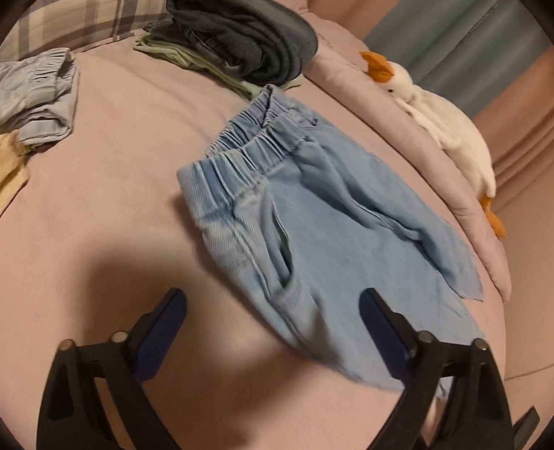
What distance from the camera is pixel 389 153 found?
0.392 m

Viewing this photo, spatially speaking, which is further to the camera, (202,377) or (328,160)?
(328,160)

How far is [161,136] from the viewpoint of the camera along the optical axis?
15.8 centimetres

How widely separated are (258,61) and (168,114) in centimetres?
12.4

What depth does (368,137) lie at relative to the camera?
1.230 feet

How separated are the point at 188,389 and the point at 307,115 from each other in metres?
0.307

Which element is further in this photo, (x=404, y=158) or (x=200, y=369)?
(x=404, y=158)

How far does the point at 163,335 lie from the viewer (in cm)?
7.6

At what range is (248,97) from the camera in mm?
241

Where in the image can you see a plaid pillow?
(72, 18)

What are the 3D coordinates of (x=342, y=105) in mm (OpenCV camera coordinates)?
(136, -250, 400)

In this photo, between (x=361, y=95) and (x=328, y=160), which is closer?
(x=328, y=160)

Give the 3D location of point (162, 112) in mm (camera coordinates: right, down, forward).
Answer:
(-107, -106, 170)

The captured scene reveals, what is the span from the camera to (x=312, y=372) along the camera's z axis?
4.91 inches

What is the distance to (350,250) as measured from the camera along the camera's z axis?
0.616 ft

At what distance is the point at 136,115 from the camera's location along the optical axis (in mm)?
154

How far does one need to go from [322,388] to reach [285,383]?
0.031 metres

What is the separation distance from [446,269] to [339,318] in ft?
0.803

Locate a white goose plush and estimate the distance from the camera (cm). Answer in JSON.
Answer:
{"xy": [448, 123], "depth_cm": 49.2}
